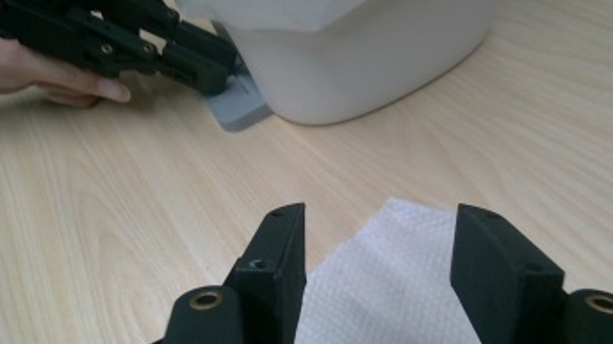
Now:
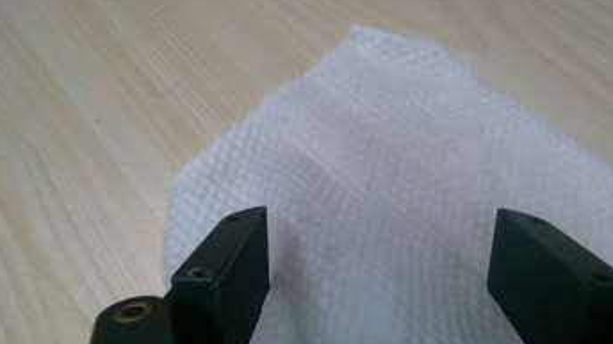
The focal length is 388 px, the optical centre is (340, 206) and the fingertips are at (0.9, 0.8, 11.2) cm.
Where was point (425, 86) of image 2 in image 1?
[443, 246]
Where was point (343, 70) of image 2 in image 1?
[382, 233]
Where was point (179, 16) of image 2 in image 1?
[263, 185]
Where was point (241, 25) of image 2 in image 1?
[308, 193]
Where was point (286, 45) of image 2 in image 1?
[341, 210]
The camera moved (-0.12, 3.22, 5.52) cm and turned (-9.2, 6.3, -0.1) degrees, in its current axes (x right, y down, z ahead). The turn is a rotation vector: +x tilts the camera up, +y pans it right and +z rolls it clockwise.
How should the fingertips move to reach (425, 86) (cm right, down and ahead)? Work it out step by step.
In image 1: (443, 246)
Lens distortion: small
Without the rotation = (443, 246) rotated by (9.2, -6.3, 0.1) degrees = (398, 183)
Parallax in y = 183 - 86 = 97 px
Pixels from centre = 183 - 206 = -23 px
Depth = (focal length * move down - pixels from centre * move ahead) / parallax = (388 * 3.22 - (-23) * 5.52) / 97 = (1249.36 - (-126.96)) / 97 = 1376.32 / 97 = 14.2 cm
Right of the camera = (x - centre x) * depth / focal length = (425 - 340) * 14.2 / 388 = 3.1 cm
Down from the camera = (y - centre y) * depth / focal length = (86 - 206) * 14.2 / 388 = -4.4 cm
Offset = (right, down, depth) - fingertips = (3.1, -4.4, 14.2) - (0.9, 0.8, 11.2) = (2.2, -5.2, 3.0) cm
Would closing now pinch that exact spot? no
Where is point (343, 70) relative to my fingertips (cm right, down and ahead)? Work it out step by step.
In image 1: (382, 233)
Lens distortion: small
Without the rotation = (382, 233) rotated by (9.2, -6.3, 0.1) degrees = (339, 171)
Parallax in y = 171 - 70 = 101 px
Pixels from centre = 171 - 206 = -35 px
Depth = (focal length * move down - pixels from centre * move ahead) / parallax = (388 * 3.22 - (-35) * 5.52) / 101 = (1249.36 - (-193.2)) / 101 = 1442.56 / 101 = 14.3 cm
Right of the camera = (x - centre x) * depth / focal length = (343 - 340) * 14.3 / 388 = 0.1 cm
Down from the camera = (y - centre y) * depth / focal length = (70 - 206) * 14.3 / 388 = -5.0 cm
Offset = (right, down, depth) - fingertips = (0.1, -5.0, 14.3) - (0.9, 0.8, 11.2) = (-0.8, -5.8, 3.1) cm
Would closing now pinch that exact spot? no
